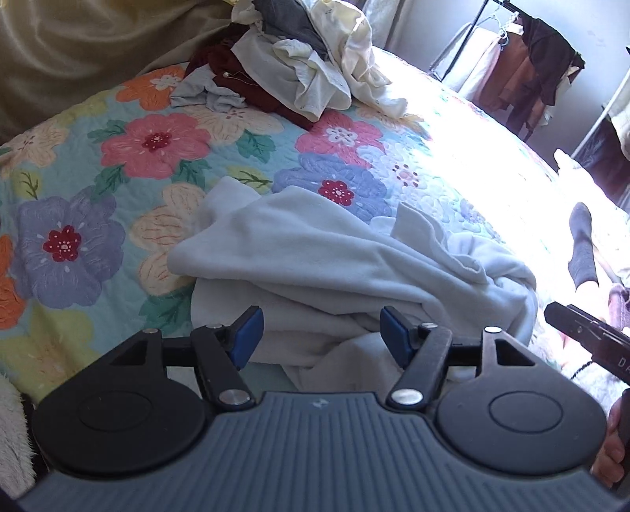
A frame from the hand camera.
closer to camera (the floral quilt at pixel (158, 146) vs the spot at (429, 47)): floral quilt at pixel (158, 146)
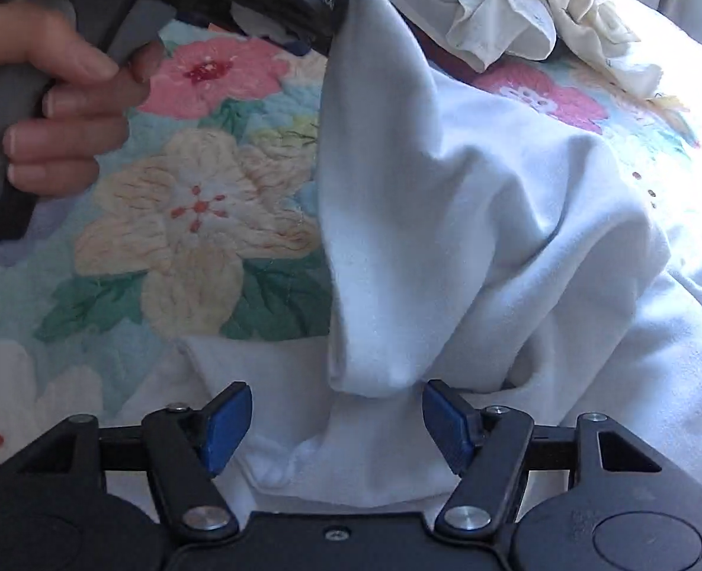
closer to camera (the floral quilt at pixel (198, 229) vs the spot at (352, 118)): spot at (352, 118)
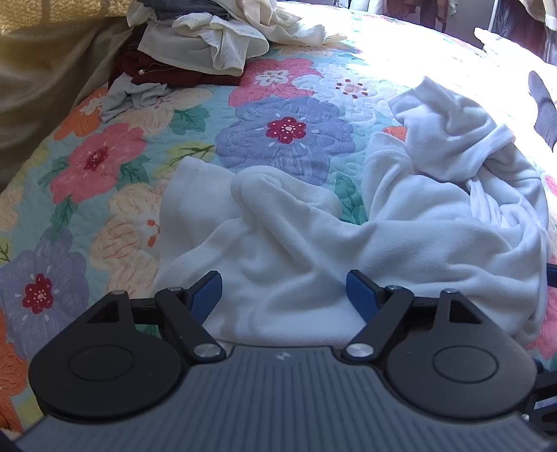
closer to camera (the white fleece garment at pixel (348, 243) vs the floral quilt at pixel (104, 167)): white fleece garment
